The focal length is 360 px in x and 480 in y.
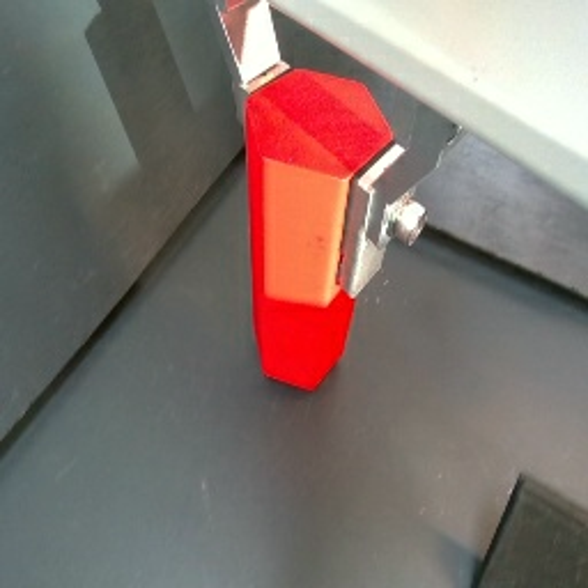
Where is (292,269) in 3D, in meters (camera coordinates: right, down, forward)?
(0.002, -0.007, 0.126)

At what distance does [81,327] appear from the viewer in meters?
0.191

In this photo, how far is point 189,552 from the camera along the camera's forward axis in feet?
0.501

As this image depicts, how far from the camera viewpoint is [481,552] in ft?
0.509

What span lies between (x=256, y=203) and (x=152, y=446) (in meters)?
0.109

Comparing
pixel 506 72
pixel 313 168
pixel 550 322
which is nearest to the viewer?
pixel 506 72

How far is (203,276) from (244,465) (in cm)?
9.5

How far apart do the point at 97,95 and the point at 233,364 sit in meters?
0.141

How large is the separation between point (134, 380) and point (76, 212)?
0.248ft

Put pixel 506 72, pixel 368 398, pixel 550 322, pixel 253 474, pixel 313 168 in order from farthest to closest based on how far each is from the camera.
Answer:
pixel 550 322, pixel 368 398, pixel 253 474, pixel 313 168, pixel 506 72

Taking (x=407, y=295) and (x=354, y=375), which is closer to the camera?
(x=354, y=375)

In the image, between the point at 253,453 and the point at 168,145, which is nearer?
the point at 253,453

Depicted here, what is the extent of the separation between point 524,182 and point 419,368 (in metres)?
0.113

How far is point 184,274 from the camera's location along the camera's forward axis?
0.228 meters

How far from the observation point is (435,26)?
0.231 ft

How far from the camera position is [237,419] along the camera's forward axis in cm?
18.2

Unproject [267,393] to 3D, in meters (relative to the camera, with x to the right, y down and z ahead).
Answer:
(-0.010, 0.038, 0.189)

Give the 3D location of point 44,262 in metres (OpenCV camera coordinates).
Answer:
(-0.124, -0.013, 0.182)

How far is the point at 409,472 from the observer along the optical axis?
0.562 ft

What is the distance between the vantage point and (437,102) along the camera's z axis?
0.074 meters

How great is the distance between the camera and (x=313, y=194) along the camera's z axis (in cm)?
10.9

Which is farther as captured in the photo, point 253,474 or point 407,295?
point 407,295

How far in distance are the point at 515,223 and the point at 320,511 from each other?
6.96 inches
